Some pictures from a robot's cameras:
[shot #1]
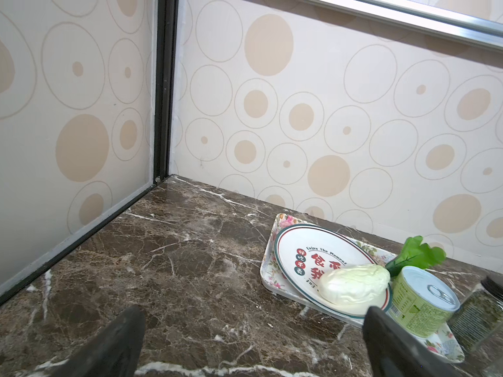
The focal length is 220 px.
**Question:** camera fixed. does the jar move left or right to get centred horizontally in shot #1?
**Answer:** Left.

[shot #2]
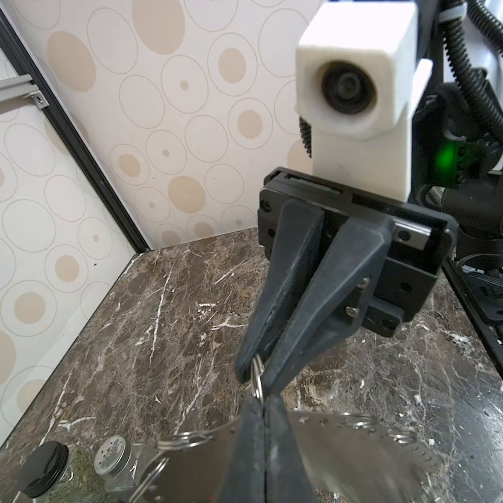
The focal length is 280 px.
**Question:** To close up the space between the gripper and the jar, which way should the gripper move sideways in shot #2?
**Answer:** Left.

